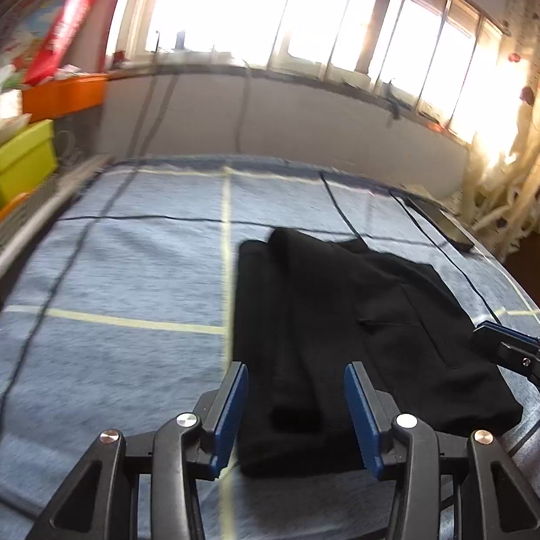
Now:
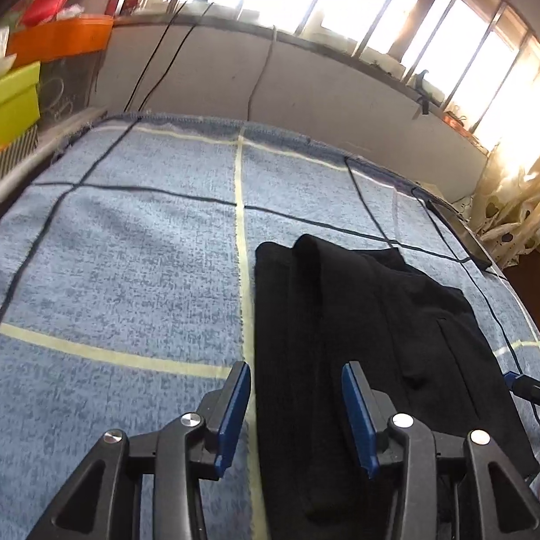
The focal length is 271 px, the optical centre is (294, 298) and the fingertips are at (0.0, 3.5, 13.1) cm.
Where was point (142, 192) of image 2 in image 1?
[150, 219]
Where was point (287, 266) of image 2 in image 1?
[261, 253]
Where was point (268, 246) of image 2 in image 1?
[247, 243]
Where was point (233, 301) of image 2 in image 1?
[218, 285]
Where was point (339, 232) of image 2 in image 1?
[311, 232]
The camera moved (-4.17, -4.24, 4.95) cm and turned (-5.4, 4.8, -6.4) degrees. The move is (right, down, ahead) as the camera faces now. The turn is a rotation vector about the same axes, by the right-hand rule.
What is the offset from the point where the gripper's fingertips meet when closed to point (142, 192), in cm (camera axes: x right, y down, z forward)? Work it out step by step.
In image 1: (150, 219)
Lens distortion: large, but it mostly cancels out here
With the camera's turn undone = (150, 219) rotated by (5.4, -4.8, 6.4) degrees = (126, 167)
Shift in y = 167 − 192 = -25 px
Pixels from centre = 167 − 298 = -131 px
Depth = (focal length × move down − pixels from centre × move ahead) / shift = (271 × (-4.24) − (-131) × 4.95) / (-25) = (-1149.04 − (-648.45)) / (-25) = -500.59 / (-25) = 20.0 cm
Right of the camera ≈ -13.4 cm
Down from the camera ≈ -9.5 cm
From the fingertips = (right, down, depth) − fingertips = (-13.4, -9.5, 20.0) − (0.0, 3.5, 13.1) = (-13.4, -13.0, 6.9) cm
Between the fingers? no
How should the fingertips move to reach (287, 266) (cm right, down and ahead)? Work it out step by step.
In image 1: (261, 253)
Lens distortion: small
With the camera's turn undone = (261, 253) rotated by (5.4, -4.8, 6.4) degrees = (244, 221)
Shift in y = 221 − 266 = -45 px
Pixels from centre = 221 − 298 = -77 px
Depth = (focal length × move down − pixels from centre × move ahead) / shift = (271 × (-4.24) − (-77) × 4.95) / (-45) = (-1149.04 − (-381.15)) / (-45) = -767.89 / (-45) = 17.1 cm
Right of the camera = (x − centre x) × depth / focal length = (287 − 294) × 17.1 / 271 = -0.4 cm
Down from the camera = (y − centre y) × depth / focal length = (266 − 298) × 17.1 / 271 = -2.0 cm
From the fingertips = (right, down, depth) − fingertips = (-0.4, -2.0, 17.1) − (0.0, 3.5, 13.1) = (-0.4, -5.5, 4.0) cm
Between the fingers? no
